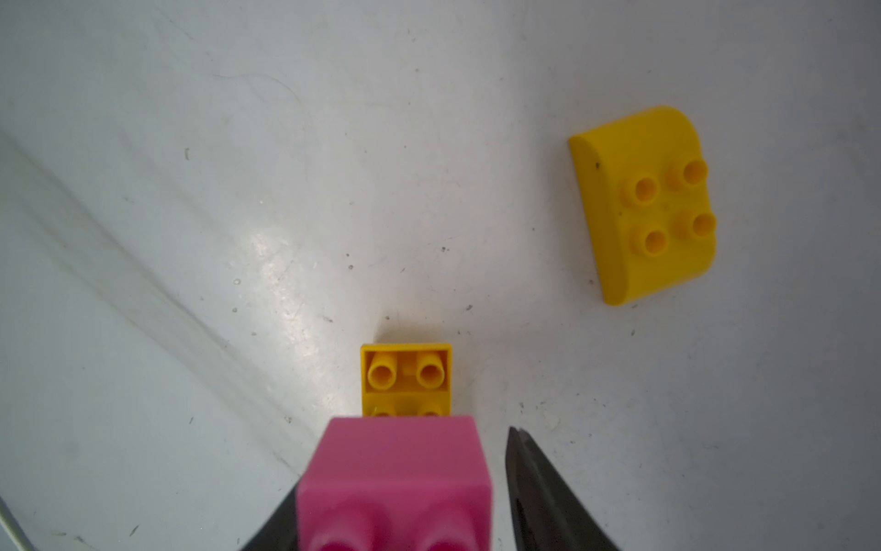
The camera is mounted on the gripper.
Prompt: gap between jaw tips and the pink plastic cube near (396,486)? In centimeters, please. Digits only.
Response: 5.1

